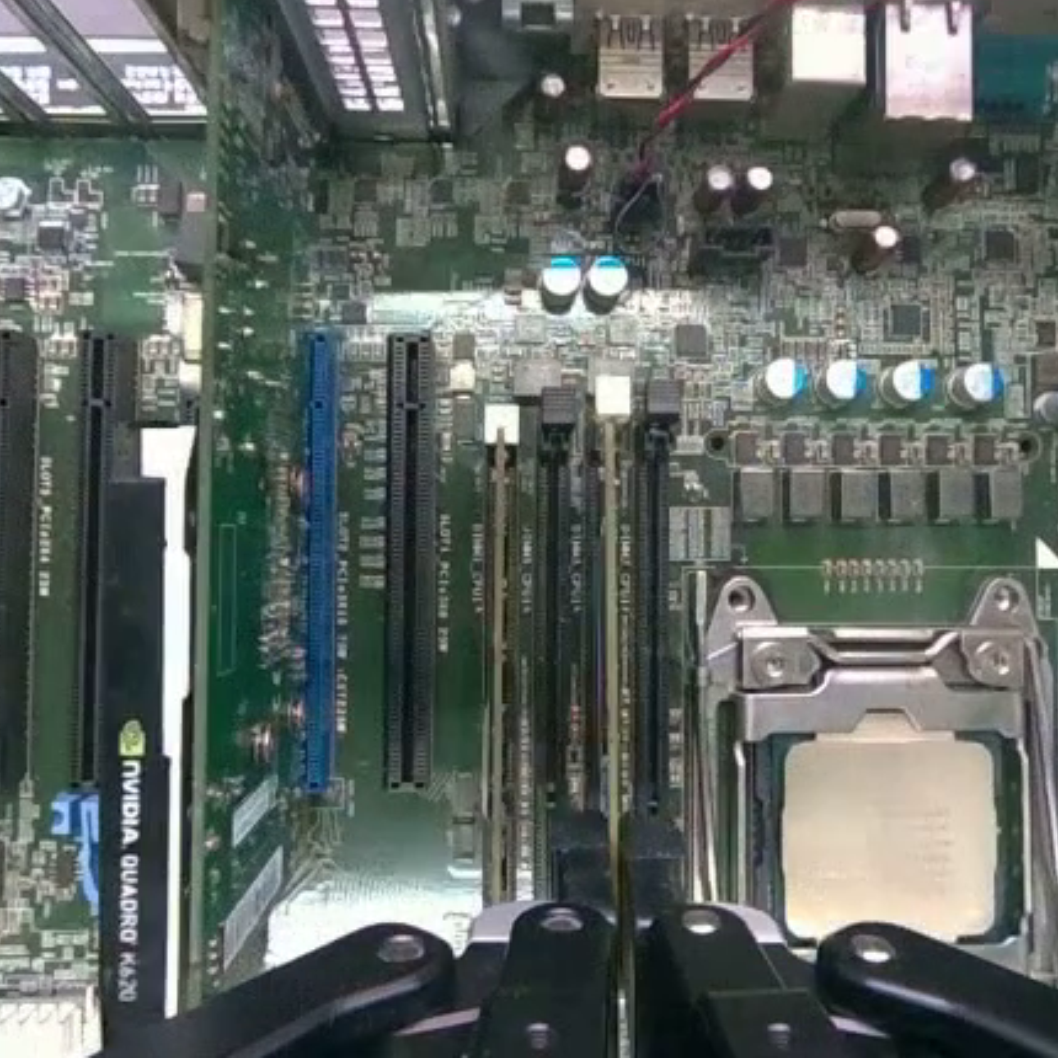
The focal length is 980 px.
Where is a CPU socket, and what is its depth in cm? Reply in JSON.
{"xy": [894, 791], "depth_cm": 19.4}
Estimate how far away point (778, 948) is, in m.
0.110
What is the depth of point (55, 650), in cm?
19.5
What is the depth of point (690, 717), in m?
0.198
